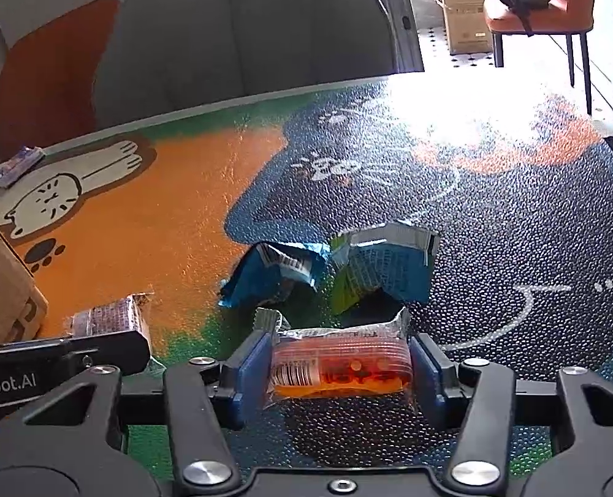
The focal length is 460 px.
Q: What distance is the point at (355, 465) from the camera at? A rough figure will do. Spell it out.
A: Sixteen centimetres
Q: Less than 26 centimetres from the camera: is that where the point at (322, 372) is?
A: Yes
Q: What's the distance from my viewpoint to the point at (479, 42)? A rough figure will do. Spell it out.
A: Two hundred seventeen centimetres
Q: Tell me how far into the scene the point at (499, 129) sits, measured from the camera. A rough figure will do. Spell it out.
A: Thirty-one centimetres
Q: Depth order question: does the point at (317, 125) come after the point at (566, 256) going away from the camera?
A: Yes
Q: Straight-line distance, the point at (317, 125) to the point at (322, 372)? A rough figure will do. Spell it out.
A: Twenty-nine centimetres
